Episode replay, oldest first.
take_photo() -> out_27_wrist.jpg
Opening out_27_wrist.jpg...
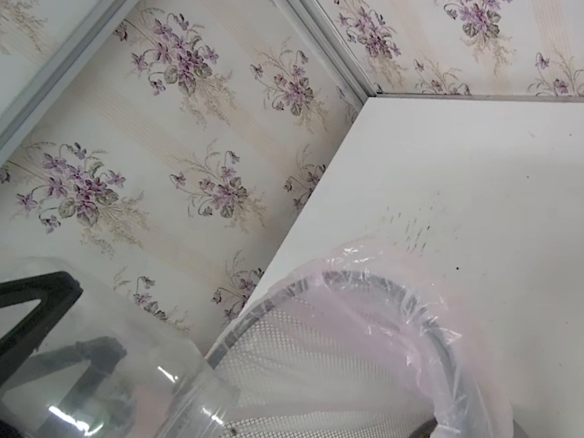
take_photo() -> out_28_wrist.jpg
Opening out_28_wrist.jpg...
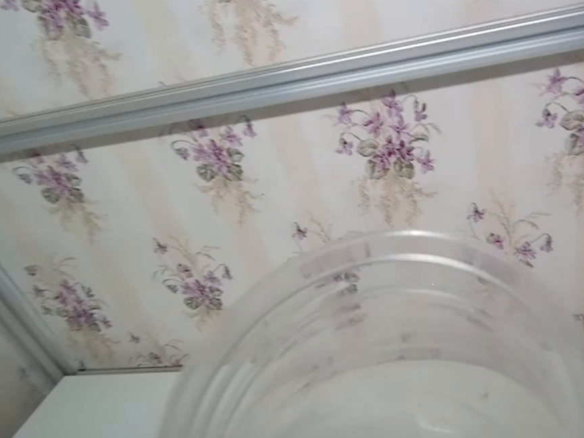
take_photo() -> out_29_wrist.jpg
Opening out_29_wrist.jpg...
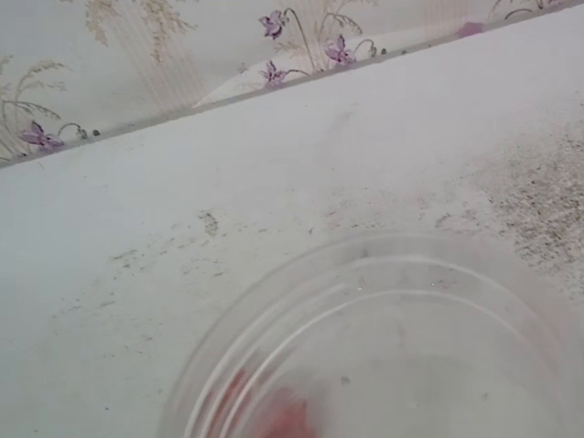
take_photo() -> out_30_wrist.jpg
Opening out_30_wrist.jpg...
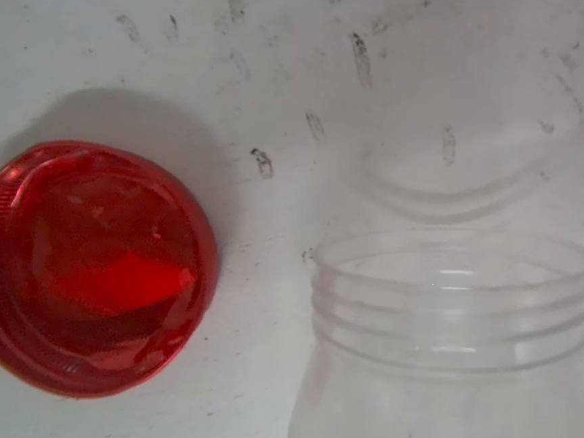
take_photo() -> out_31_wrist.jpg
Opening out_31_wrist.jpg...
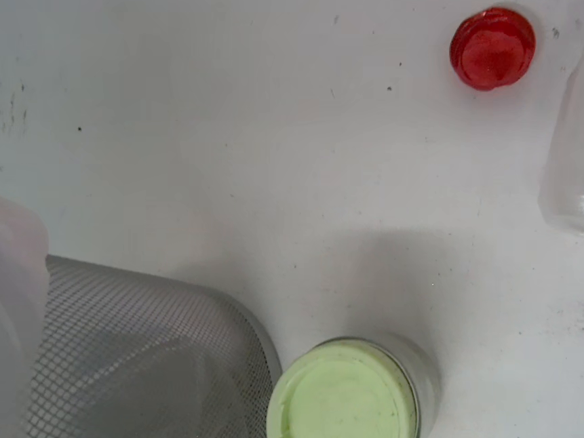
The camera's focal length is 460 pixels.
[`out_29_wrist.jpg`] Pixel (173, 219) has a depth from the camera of 31.4 cm.
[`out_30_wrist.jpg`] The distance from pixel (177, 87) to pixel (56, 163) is 3.6 cm.
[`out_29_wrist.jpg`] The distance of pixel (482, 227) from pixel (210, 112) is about 21.5 cm.
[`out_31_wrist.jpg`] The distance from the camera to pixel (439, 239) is 33.8 cm.
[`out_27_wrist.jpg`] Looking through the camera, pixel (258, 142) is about 86.0 cm away.
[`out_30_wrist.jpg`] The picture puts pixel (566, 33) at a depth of 11.7 cm.
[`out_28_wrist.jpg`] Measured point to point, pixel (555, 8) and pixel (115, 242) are 63.9 cm apart.
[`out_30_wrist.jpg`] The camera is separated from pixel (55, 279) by 15.0 cm.
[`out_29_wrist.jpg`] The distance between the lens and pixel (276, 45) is 37.9 cm.
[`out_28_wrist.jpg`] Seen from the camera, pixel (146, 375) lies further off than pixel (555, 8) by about 39.3 cm.
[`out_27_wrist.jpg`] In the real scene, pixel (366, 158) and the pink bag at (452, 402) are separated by 64.0 cm, point to point.
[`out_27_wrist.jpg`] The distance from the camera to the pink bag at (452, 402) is 20.3 cm.
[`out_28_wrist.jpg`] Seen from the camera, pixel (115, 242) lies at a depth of 74.1 cm.
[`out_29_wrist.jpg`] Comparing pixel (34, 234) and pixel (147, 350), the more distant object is pixel (34, 234).
